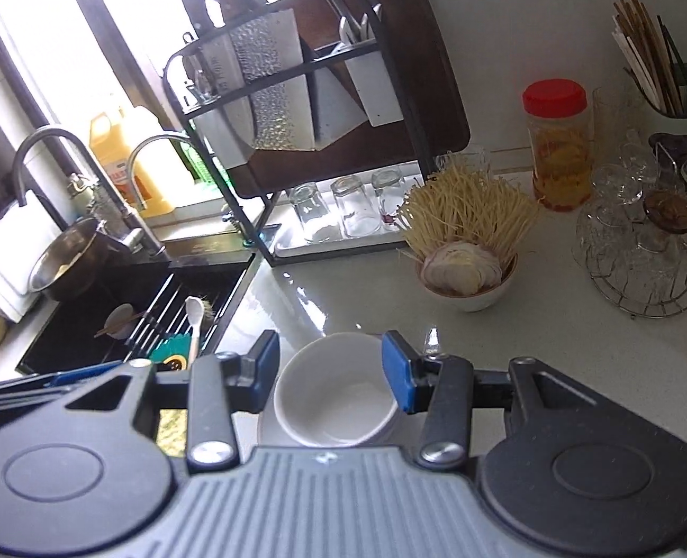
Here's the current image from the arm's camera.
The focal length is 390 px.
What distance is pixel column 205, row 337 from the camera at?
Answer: 71.6 centimeters
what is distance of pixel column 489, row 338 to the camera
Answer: 42.2 centimeters
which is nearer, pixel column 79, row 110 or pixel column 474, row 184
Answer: Pixel column 474, row 184
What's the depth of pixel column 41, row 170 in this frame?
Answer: 100.0 centimeters
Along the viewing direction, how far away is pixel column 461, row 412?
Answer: 7.1 centimeters
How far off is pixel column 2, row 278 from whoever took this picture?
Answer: 81.4 centimeters
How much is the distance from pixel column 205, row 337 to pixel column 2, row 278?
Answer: 72.5 centimeters
